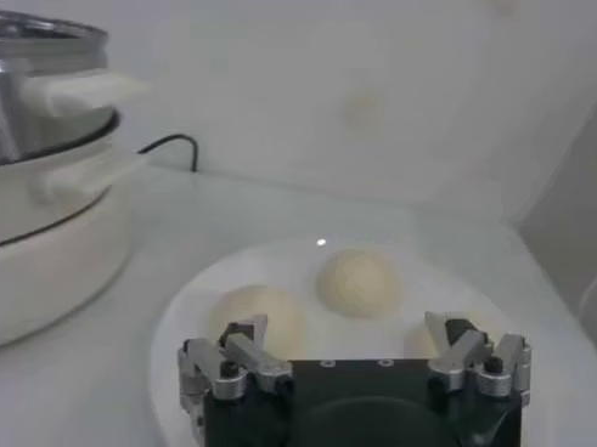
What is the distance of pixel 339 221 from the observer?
0.610 metres

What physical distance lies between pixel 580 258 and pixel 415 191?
0.296 m

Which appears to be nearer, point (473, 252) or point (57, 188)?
point (57, 188)

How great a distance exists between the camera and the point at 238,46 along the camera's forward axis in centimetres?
55.2

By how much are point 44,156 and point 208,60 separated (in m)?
0.332

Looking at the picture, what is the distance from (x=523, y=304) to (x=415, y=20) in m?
0.384

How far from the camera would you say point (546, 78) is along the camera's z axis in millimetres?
513

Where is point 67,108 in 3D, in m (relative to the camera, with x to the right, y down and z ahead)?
(-0.158, -0.079, 0.287)

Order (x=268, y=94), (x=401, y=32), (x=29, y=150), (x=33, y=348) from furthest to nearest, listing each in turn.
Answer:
(x=268, y=94) > (x=401, y=32) > (x=33, y=348) > (x=29, y=150)

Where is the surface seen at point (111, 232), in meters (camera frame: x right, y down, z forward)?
(-0.167, 0.008, 0.371)

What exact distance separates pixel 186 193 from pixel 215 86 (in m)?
0.166

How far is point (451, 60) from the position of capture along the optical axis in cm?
52.2

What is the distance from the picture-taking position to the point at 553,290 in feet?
1.647

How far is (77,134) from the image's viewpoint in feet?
1.027

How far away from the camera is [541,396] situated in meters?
0.340

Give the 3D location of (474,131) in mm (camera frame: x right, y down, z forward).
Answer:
(253, -131, 556)

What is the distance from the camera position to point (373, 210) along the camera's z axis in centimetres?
62.9

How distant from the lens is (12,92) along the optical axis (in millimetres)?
268

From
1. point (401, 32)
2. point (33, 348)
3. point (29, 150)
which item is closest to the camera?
point (29, 150)

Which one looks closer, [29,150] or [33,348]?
[29,150]

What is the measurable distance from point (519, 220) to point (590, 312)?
0.750ft

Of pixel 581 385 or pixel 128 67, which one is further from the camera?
pixel 128 67

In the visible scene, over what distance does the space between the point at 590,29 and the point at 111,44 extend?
638 mm
